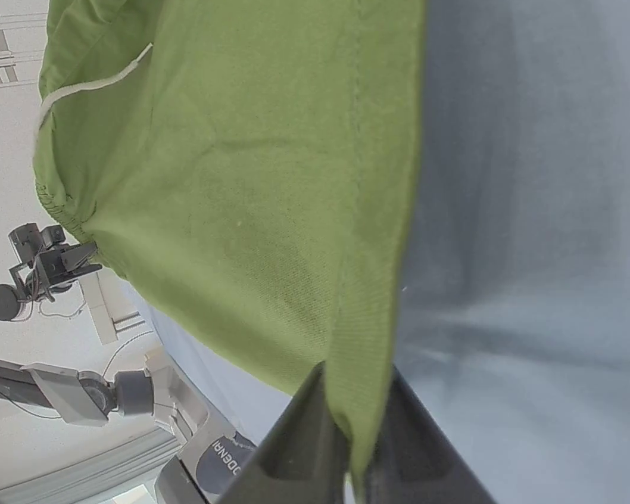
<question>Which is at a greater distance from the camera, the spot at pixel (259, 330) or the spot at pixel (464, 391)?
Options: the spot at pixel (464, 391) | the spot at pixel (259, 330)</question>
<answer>the spot at pixel (259, 330)</answer>
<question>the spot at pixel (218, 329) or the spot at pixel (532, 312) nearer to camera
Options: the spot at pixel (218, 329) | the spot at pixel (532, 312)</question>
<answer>the spot at pixel (532, 312)</answer>
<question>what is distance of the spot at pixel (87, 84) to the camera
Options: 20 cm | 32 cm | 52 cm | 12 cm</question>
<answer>20 cm</answer>
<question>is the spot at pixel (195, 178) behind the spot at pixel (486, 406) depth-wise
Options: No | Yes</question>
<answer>Yes</answer>
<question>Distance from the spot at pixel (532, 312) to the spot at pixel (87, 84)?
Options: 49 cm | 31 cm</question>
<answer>31 cm</answer>
